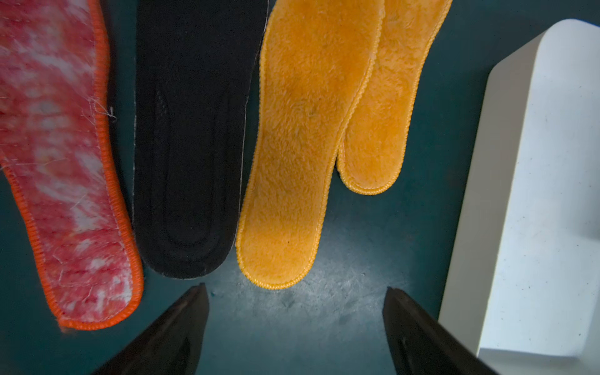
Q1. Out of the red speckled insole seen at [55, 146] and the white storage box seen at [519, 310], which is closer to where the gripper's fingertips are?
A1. The red speckled insole

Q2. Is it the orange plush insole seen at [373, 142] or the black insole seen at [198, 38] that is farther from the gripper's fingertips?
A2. The black insole

